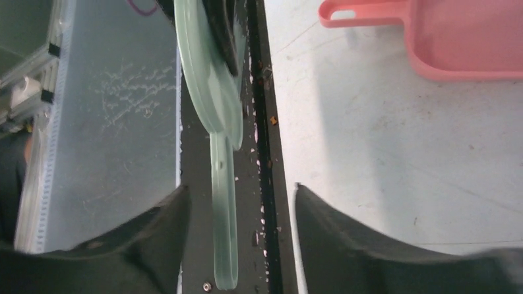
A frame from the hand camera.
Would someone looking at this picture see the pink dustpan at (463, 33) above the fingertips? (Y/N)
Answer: Y.
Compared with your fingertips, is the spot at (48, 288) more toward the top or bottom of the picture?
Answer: The spot at (48, 288) is nearer the bottom of the picture than the fingertips.
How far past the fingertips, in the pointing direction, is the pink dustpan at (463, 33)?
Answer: The forward offset of the pink dustpan at (463, 33) from the gripper's fingertips along the gripper's pointing direction is 0.165 meters.
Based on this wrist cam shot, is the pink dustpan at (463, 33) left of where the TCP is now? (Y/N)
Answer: N.
